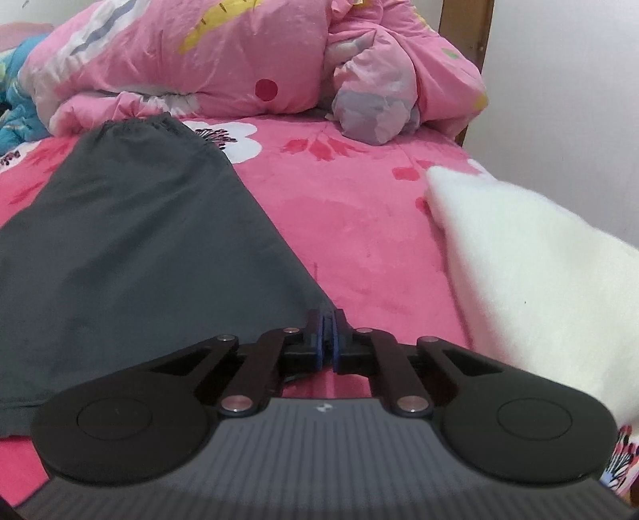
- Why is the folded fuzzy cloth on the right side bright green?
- It isn't green; the fuzzy cloth on the right is white.
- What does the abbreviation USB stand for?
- Universal Serial Bus
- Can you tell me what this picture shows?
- A black and grey gripper is in front of a bed with a pink floral sheet, holding or touching the edge of a dark grey garment, with a white folded cloth to the right and a bunched-up pink quilt behind.
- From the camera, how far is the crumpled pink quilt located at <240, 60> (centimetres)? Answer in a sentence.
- From where the picture was taken, the crumpled pink quilt located at <240, 60> is about 45.0 cm away.
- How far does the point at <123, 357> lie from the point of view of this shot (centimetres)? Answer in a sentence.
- From the viewpoint of this photo, the point at <123, 357> is 12.7 cm away.
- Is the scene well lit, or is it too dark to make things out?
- It's well lit, with things easy to make out.
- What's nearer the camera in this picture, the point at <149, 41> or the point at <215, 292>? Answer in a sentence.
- Of the point at <149, 41> and the point at <215, 292>, the shallower in depth is the point at <215, 292>.
